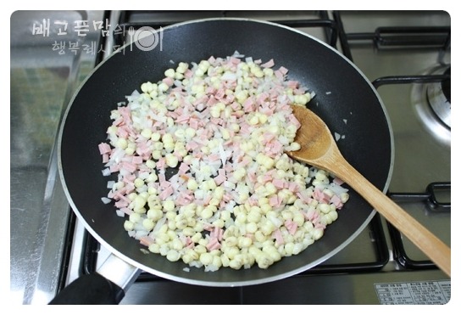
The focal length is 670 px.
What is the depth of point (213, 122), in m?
0.596
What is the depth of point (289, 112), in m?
0.592
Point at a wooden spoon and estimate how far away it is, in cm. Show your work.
Pixel: (341, 168)
Edges: (293, 112), (449, 265)
Size in pixels = √((449 - 293)² + (265 - 112)²) = 219 px
Real size ≈ 17.3 cm
Depth = focal length × real size / size in pixels = 670 × 17.3 / 219 = 52.9 cm
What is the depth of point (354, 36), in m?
0.648
